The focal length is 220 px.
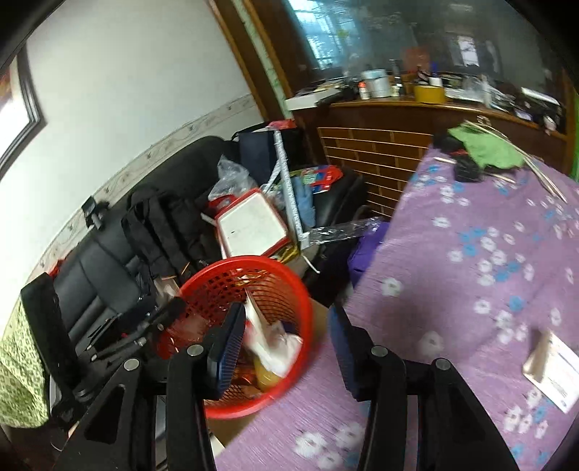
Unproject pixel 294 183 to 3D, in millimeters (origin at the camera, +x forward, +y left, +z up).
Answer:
(921, -36, 285)

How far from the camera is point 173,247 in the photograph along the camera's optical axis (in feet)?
2.24

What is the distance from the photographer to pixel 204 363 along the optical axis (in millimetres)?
74

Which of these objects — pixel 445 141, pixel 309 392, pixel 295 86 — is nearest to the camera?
pixel 309 392

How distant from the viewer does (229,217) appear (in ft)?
2.75

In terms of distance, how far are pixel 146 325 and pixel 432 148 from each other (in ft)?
2.04

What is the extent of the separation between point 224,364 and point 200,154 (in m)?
1.16

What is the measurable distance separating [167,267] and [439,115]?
3.418ft

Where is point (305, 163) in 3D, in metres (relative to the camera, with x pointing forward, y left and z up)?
(1.087, -0.101, 0.448)

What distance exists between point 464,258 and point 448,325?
9.8 centimetres

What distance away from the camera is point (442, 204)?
28.0 centimetres

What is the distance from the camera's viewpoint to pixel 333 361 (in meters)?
0.20

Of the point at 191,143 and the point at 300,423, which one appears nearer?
the point at 300,423

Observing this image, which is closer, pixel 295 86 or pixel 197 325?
pixel 197 325

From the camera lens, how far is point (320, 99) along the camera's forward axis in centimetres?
75.0

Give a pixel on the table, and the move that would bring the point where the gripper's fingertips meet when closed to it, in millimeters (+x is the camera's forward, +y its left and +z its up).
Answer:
[470, 275], offset (66, -219, 6)

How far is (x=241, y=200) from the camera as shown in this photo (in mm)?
849

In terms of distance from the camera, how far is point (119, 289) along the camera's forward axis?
79.1cm
